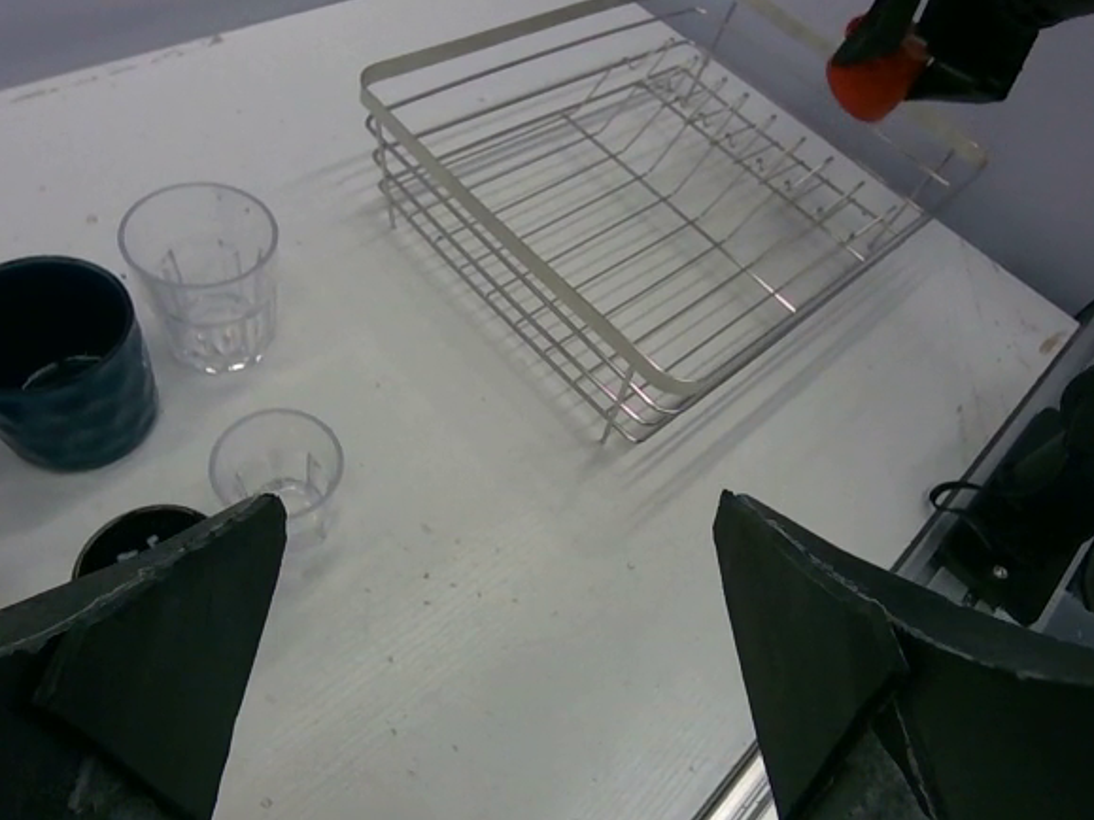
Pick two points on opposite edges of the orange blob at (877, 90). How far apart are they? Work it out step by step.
Real size ≈ 4.4 cm
Edge pixels: (873, 60), (882, 117)
Size in pixels = √((882 − 873)² + (117 − 60)²) = 58 px
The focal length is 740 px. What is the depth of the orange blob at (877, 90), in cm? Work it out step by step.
Depth = focal length × real size ÷ size in pixels = 740 × 4.4 ÷ 58 = 56.1 cm
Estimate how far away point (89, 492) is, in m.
0.405
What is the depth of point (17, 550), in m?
0.381
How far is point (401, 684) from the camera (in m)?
0.385
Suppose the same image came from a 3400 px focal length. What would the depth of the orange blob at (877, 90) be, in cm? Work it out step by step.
Depth = focal length × real size ÷ size in pixels = 3400 × 4.4 ÷ 58 = 257.9 cm
